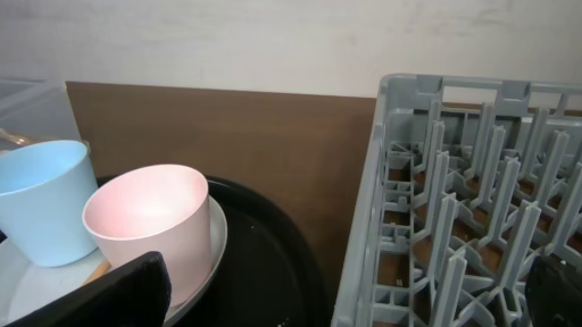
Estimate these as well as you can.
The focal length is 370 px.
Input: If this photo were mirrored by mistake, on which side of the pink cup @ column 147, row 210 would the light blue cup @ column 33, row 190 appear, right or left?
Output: right
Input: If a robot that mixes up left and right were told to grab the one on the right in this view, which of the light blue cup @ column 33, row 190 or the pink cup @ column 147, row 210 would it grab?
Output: the light blue cup
